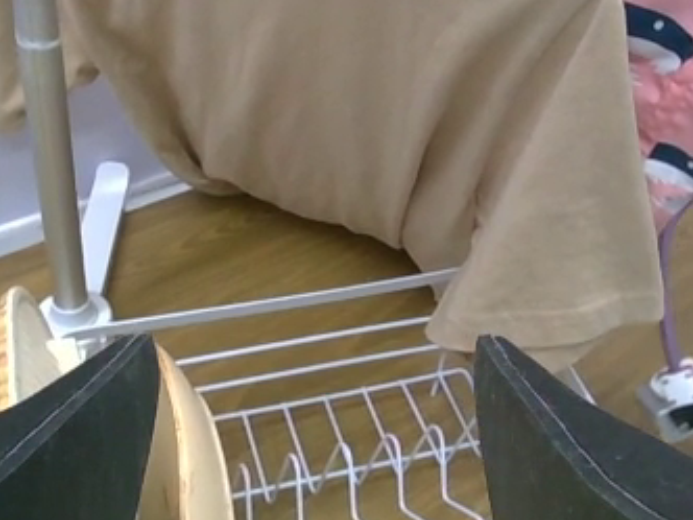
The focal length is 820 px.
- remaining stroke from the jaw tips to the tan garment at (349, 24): 0.310 m
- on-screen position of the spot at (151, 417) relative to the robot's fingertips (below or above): below
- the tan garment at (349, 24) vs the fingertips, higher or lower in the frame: higher
